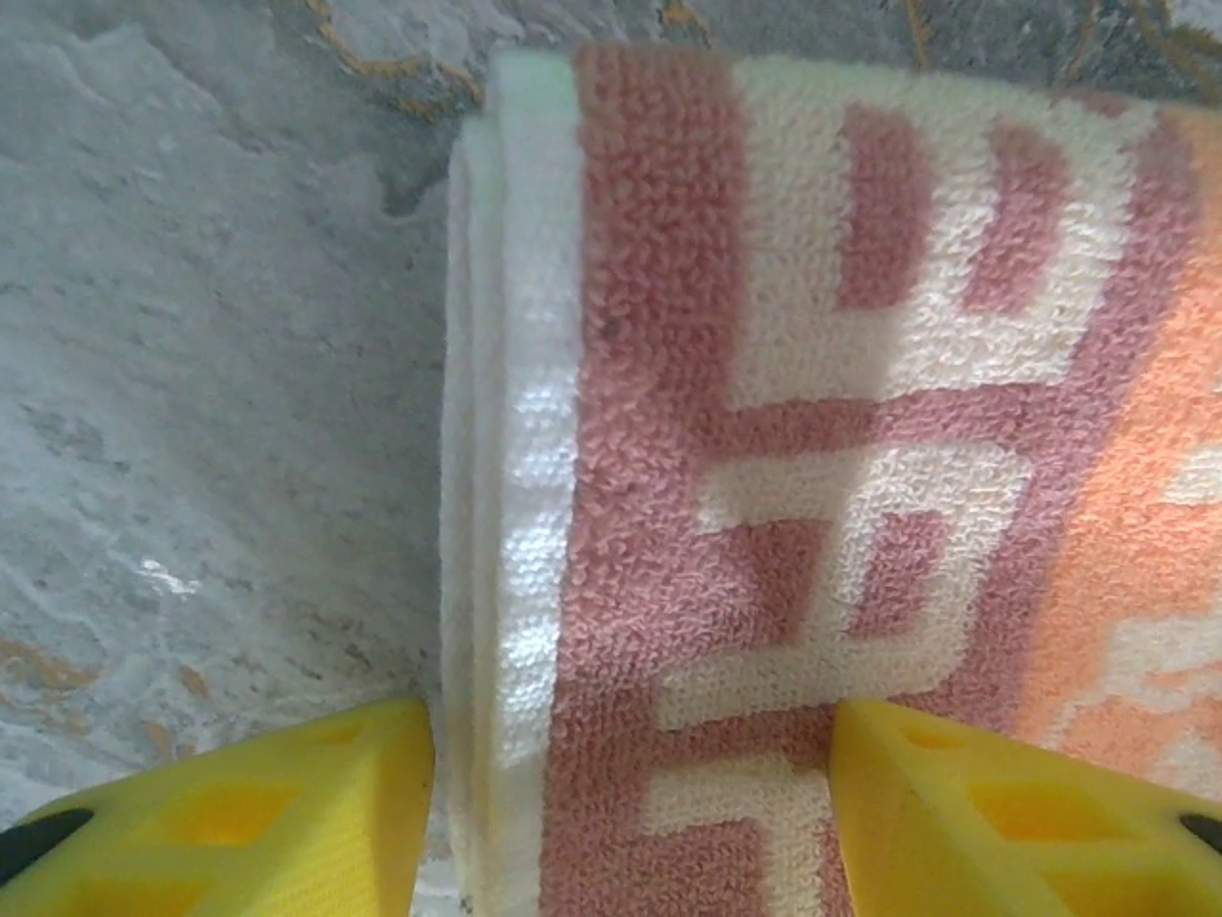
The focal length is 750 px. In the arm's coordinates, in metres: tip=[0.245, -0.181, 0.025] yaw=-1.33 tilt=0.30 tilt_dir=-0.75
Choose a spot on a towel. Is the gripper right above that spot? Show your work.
Towel: pixel (833, 358)
Going straight down, the gripper lands at: (630, 741)
Offset right in the image ≈ 0.014 m
Offset up in the image ≈ 0.049 m
Image right, in the arm's axes = (cos(yaw), sin(yaw)) = (cos(-1.33), sin(-1.33)) = (0.238, -0.971)
Image up, in the arm's axes = (-sin(yaw), cos(yaw)) = (0.971, 0.238)
Move = offset right * image right + offset up * image up = 0.014 * (0.238, -0.971) + 0.049 * (0.971, 0.238) = (0.051, -0.002) m
Target = tip + move = (0.245, -0.181) + (0.051, -0.002) = (0.296, -0.183) m
Distance to move = sqrt(0.051^2 + (-0.002)^2) = 0.051 m
Lined up (within 0.02 m)? 0.051 >= 0.02, so no
